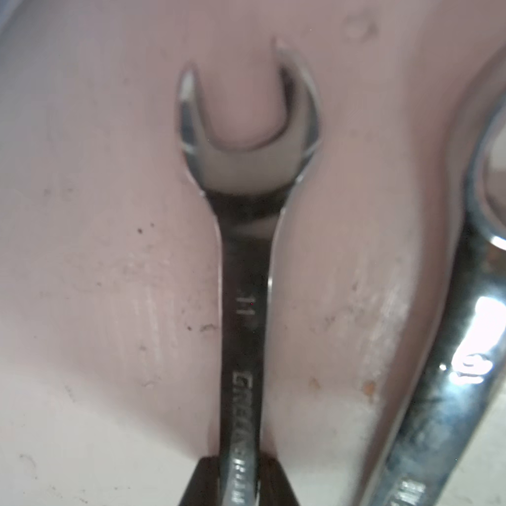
Query: What's the distance between the gripper's fingertips and the small wrench at (244, 181)?
(A) 42 mm (B) 78 mm
Result: B
